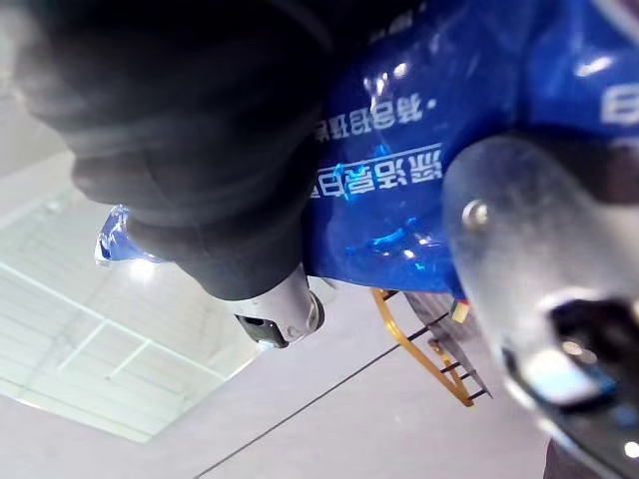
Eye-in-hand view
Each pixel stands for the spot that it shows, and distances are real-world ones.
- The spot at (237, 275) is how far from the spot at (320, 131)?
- Estimated: 1.8 in.
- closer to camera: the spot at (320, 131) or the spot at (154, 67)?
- The nearer one is the spot at (154, 67).
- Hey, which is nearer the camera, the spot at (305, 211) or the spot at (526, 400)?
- The spot at (526, 400).
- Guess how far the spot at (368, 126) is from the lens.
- That's 2.6 in.
